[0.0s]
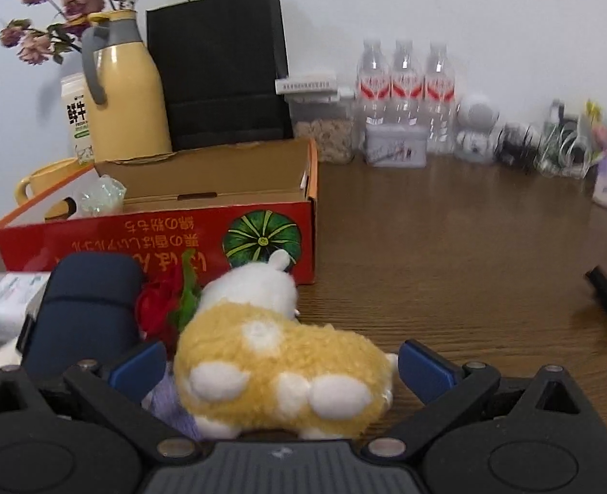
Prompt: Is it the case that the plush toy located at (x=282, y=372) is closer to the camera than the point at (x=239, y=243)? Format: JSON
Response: {"value": true}

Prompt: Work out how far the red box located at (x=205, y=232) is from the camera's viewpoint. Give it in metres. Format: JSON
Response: {"value_m": 0.257}

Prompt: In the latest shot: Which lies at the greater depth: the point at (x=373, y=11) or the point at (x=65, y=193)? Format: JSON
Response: {"value": "point at (x=373, y=11)"}

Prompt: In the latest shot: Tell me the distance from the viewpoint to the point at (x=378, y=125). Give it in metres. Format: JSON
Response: {"value_m": 0.579}

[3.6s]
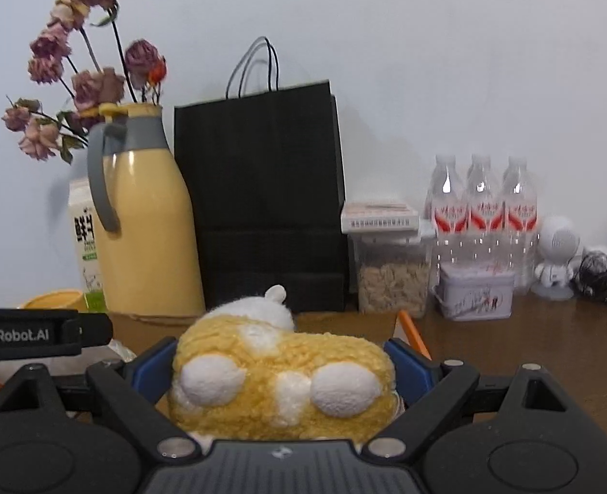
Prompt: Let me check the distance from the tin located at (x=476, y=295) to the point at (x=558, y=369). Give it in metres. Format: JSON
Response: {"value_m": 0.164}

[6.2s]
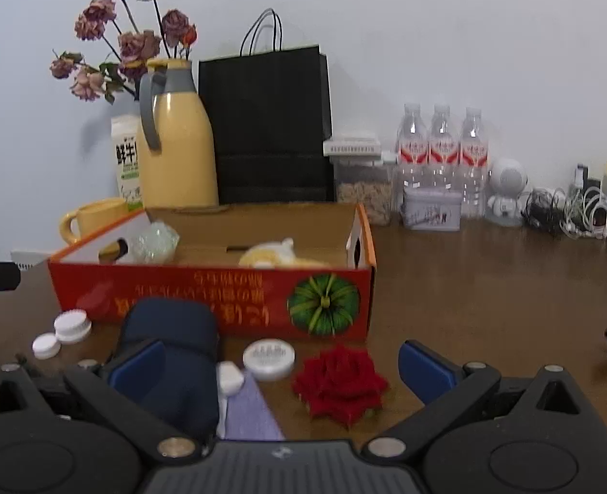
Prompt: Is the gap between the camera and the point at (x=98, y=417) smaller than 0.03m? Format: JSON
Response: {"value": false}

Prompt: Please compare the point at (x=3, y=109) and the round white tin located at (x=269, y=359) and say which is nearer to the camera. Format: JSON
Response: {"value": "round white tin located at (x=269, y=359)"}

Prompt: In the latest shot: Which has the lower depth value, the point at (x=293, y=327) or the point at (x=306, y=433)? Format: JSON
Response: {"value": "point at (x=306, y=433)"}

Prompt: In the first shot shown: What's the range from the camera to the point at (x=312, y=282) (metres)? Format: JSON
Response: {"value_m": 0.280}

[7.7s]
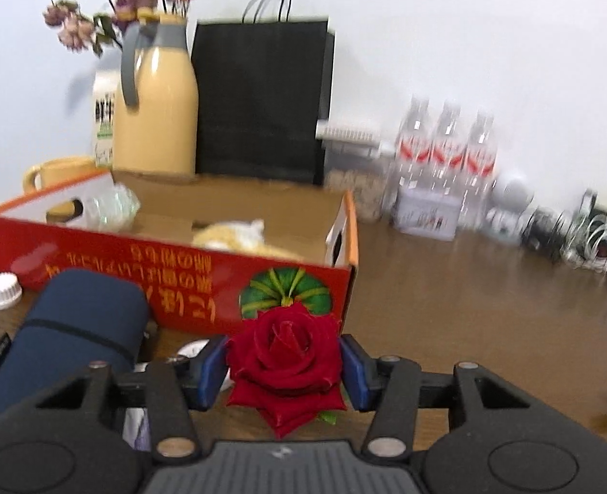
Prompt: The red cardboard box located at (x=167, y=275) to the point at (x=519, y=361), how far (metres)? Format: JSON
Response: {"value_m": 0.284}

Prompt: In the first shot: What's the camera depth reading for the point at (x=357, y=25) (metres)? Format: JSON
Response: {"value_m": 0.591}

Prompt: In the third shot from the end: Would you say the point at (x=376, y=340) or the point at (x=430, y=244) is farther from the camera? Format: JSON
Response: {"value": "point at (x=430, y=244)"}

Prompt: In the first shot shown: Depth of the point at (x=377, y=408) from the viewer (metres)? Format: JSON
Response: {"value_m": 0.136}

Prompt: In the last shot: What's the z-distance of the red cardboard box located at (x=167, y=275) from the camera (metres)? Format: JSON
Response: {"value_m": 0.224}

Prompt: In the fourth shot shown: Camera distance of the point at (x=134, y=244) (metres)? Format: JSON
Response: {"value_m": 0.218}

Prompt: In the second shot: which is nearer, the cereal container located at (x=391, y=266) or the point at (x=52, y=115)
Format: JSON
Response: {"value": "cereal container located at (x=391, y=266)"}

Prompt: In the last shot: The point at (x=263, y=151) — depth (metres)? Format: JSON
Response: {"value_m": 0.586}

